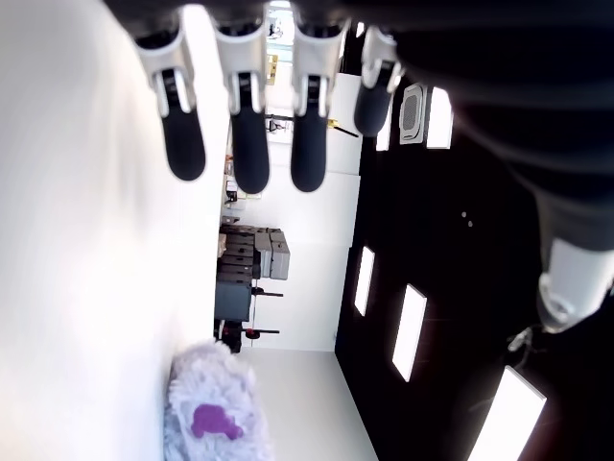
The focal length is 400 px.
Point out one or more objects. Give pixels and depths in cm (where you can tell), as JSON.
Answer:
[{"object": "doll", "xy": [210, 412]}, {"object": "white table", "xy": [86, 289], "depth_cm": 9.6}]

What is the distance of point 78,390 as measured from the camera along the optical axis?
8.8 cm

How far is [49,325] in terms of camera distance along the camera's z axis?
0.07 m

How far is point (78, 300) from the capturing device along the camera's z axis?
3.54 inches

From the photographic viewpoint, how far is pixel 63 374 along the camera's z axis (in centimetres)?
8.0
